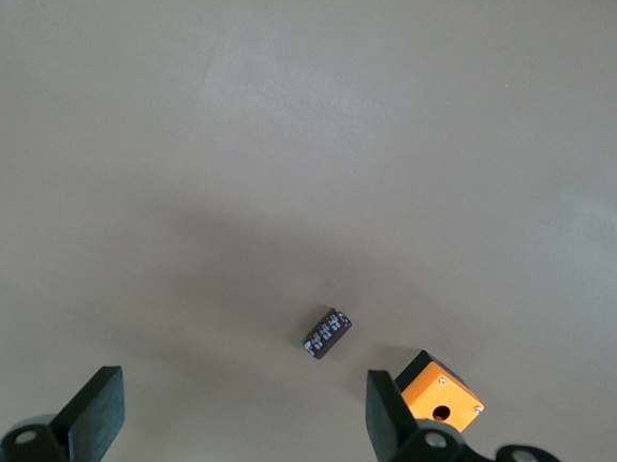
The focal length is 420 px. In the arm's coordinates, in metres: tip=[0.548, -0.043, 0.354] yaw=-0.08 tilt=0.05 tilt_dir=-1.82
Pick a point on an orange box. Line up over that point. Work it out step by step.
Orange box: pixel (440, 395)
Going straight down, the gripper lands at: (266, 230)
Error right in the picture: about 0.204 m
Error up in the picture: about -0.190 m
Picture right, in the arm's axes = (cos(yaw), sin(yaw)) = (cos(-0.08), sin(-0.08)) = (0.997, -0.080)
Picture up, in the arm's axes = (-sin(yaw), cos(yaw)) = (0.080, 0.997)
Move = error right * picture right + error up * picture up = 0.204 * (0.997, -0.080) + (-0.190) * (0.080, 0.997) = (0.188, -0.206) m
Target = tip + move = (0.548, -0.043) + (0.188, -0.206) = (0.736, -0.249) m
Distance to move = sqrt(0.188^2 + (-0.206)^2) = 0.279 m
Already lined up (within 0.02 m)? 0.279 >= 0.02, so no
